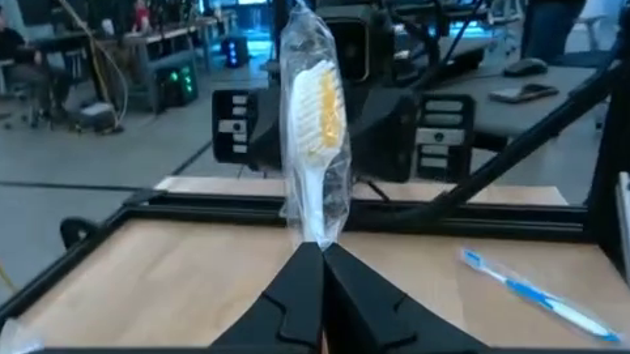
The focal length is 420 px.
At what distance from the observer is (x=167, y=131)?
4.08 m

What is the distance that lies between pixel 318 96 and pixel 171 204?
2.177ft

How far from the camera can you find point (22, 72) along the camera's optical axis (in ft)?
13.97

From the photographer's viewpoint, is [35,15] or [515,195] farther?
[35,15]

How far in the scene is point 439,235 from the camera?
2.067 feet

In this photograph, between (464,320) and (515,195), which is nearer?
(464,320)

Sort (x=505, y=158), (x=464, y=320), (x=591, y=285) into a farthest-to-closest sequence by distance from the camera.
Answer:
(x=505, y=158) > (x=591, y=285) > (x=464, y=320)

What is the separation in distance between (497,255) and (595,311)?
4.97 inches

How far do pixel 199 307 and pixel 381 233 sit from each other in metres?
0.29

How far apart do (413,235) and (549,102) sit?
560mm

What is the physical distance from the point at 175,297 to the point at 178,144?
336.0cm

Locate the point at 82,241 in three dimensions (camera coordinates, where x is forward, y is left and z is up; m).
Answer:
(0.623, 0.359, -0.099)

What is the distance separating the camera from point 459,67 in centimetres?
128.2

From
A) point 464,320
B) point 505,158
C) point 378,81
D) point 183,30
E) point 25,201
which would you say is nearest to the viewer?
point 378,81

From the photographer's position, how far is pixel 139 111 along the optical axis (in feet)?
15.53

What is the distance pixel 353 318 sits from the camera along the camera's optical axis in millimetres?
74

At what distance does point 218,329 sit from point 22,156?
414.1 cm

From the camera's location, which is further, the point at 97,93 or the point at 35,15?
the point at 97,93

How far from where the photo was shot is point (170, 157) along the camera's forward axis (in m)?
3.42

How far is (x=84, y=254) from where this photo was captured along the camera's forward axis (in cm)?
61.5

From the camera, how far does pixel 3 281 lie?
197.1 centimetres

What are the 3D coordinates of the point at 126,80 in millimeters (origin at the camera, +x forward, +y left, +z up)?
(4442, 2054, 1051)

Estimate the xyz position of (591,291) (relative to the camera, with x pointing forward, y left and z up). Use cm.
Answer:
(50.9, -31.5, -13.2)
